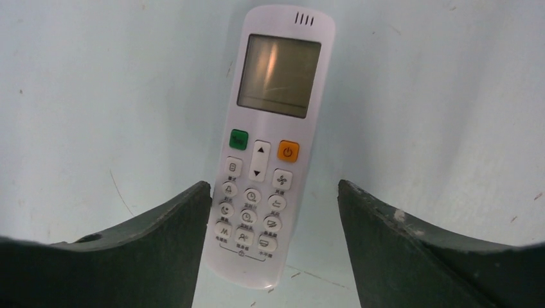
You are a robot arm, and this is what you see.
**Question:** How big is the gap between the gripper tips and the white remote control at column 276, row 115? Roughly is fine.
**Answer:** 40 mm.

